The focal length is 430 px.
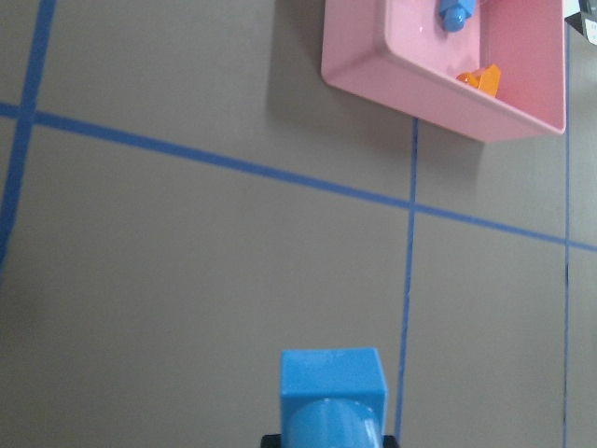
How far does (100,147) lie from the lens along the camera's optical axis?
348mm

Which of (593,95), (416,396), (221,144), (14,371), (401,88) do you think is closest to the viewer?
(14,371)

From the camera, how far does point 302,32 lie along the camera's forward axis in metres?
0.460

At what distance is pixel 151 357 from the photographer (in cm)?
35.9

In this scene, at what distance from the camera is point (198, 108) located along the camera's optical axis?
395 millimetres

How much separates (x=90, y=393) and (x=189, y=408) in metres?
0.083

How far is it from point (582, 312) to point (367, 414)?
776 mm

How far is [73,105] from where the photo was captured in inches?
13.37

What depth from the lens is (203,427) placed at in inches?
14.93

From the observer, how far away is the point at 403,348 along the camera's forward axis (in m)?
0.513

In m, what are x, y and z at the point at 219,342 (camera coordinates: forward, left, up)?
(0.392, 0.072, -0.104)

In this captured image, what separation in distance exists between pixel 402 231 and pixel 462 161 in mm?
152

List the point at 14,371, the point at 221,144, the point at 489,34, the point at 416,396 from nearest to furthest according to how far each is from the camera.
the point at 14,371 < the point at 221,144 < the point at 416,396 < the point at 489,34

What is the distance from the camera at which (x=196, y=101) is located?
1.296 feet

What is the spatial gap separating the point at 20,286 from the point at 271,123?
0.849ft

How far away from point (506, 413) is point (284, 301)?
407 mm

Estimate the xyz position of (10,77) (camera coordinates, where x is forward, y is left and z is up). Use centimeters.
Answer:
(31.8, 21.3, 11.0)

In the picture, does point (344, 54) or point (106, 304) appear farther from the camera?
point (344, 54)

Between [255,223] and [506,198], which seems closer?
[255,223]

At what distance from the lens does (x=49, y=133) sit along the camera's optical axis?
1.080ft

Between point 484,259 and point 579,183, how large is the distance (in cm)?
31.8

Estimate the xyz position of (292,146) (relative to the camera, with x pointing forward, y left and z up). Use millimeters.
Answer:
(447, 7, 83)

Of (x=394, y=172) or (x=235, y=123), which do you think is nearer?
(x=235, y=123)
